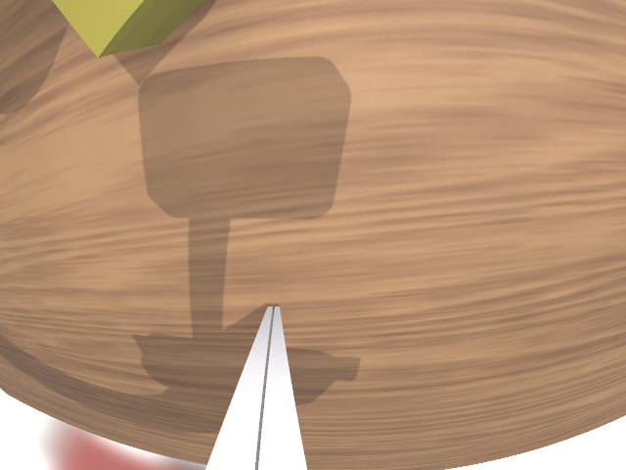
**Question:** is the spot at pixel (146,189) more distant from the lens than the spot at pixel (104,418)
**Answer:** no

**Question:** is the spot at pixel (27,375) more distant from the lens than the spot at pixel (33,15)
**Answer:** yes

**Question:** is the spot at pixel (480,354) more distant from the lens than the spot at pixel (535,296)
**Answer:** yes

